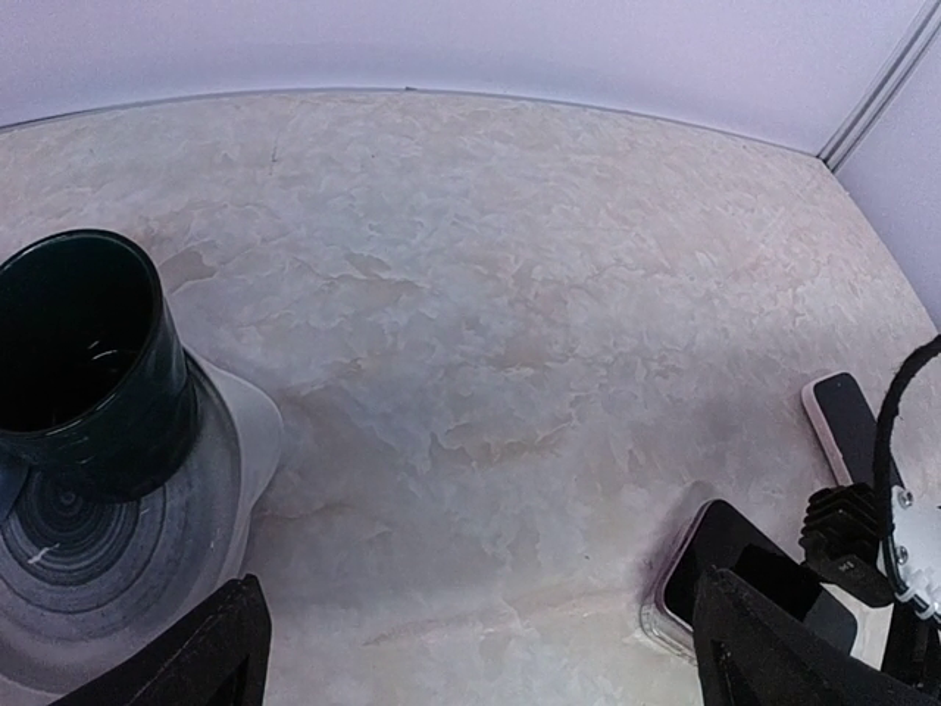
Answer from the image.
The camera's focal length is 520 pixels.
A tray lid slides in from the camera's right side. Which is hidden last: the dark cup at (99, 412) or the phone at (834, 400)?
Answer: The dark cup.
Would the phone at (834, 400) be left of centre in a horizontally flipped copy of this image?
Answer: Yes.
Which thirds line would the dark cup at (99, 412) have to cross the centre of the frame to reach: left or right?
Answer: Right.
